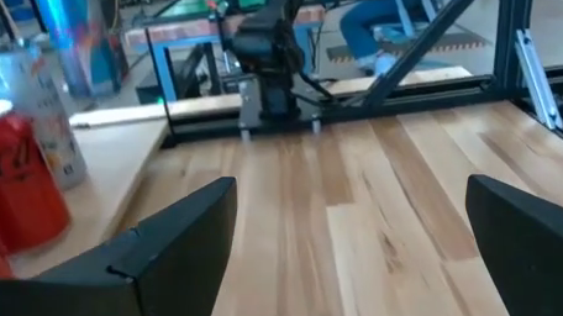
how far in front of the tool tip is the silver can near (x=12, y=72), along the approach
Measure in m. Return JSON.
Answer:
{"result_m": 0.276}
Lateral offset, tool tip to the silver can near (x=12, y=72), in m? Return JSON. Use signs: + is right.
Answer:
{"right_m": -0.304}
